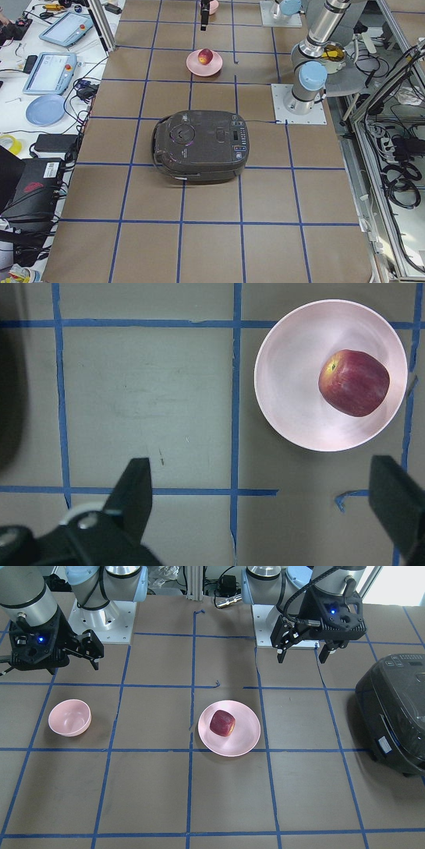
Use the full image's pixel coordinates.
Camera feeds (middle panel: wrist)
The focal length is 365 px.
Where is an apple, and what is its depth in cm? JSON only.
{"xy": [353, 381], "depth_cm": 41.6}
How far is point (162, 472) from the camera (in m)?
0.52
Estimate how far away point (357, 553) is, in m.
0.54
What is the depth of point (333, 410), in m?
0.50
